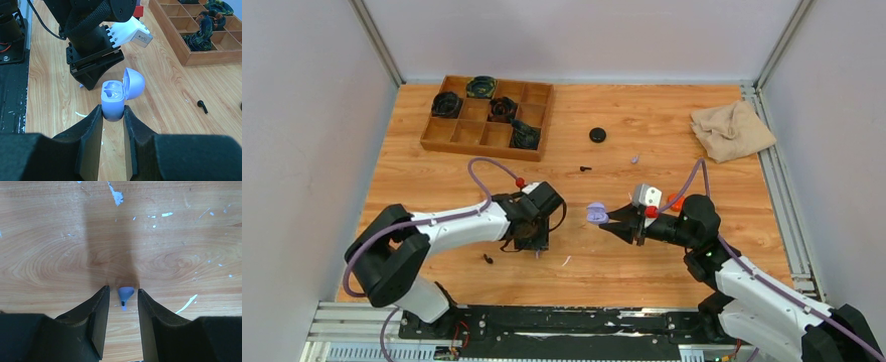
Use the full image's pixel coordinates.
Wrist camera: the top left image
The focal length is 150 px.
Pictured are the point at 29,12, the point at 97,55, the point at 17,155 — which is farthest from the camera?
the point at 29,12

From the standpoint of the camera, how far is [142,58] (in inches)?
16.58

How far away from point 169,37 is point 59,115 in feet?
1.286

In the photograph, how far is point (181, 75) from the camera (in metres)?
0.394

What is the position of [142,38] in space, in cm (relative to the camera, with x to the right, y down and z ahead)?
(4.0, -8.9, 25.7)

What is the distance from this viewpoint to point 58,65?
38.0 cm

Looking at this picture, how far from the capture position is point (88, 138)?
75 mm

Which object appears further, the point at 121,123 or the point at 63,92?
the point at 63,92

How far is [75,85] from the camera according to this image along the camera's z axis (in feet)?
1.139

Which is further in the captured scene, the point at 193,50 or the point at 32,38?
the point at 32,38

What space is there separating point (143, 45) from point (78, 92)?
176 mm

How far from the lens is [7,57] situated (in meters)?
0.364

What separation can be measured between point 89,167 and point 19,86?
1.096 ft

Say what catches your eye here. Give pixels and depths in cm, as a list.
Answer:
- lavender charging case [113, 101]: 12.0 cm

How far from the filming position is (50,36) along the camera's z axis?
445 millimetres

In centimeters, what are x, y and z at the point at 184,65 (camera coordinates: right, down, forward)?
(18.1, -6.9, 41.0)

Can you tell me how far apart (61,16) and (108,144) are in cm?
22.5

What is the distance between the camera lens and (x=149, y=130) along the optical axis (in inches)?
3.38
